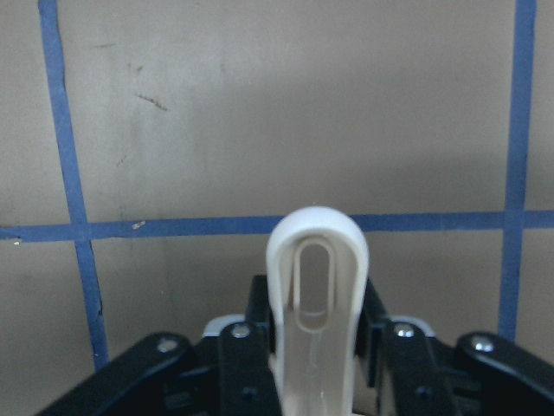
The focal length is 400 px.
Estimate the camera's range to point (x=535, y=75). 19.8 cm.
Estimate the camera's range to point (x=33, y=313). 23.9 cm.
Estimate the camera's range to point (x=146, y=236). 22.6 cm.
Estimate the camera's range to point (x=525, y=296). 21.5 cm.
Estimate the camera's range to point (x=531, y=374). 9.3 cm.
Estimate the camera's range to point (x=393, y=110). 20.6 cm.
